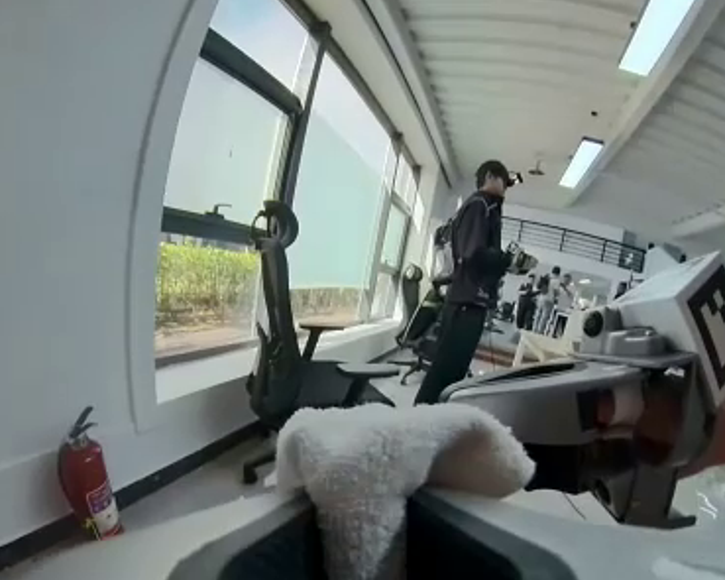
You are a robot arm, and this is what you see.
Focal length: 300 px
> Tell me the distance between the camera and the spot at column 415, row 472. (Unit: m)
0.08 meters
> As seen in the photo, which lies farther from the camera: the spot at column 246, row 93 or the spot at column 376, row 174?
The spot at column 376, row 174
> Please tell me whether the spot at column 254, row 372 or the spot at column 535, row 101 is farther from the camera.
The spot at column 535, row 101
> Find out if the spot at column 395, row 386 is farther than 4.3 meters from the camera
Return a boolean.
False
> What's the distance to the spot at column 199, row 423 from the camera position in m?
1.09 meters
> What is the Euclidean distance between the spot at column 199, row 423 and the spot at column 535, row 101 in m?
3.56 meters
